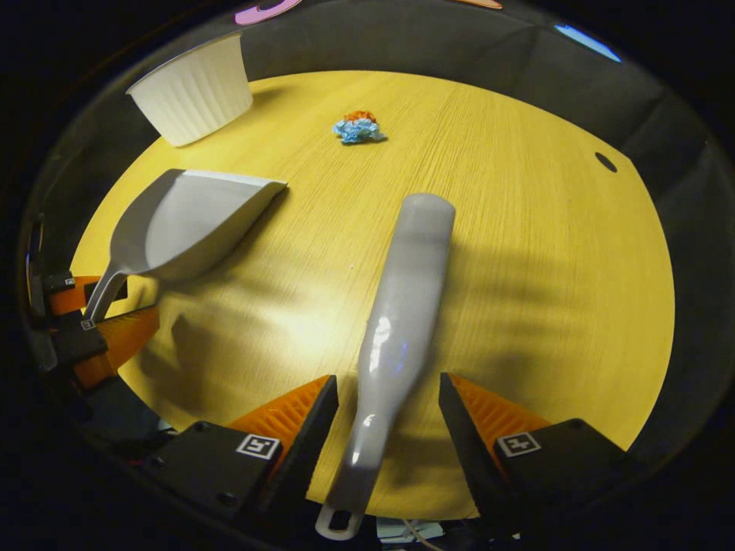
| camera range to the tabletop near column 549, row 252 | 6.9 inches. |
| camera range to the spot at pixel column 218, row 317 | 6.9 inches. |
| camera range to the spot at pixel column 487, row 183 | 8.0 inches. |
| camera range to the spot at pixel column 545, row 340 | 5.9 inches. |
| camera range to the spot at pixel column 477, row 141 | 8.9 inches. |
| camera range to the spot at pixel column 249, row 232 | 7.9 inches. |
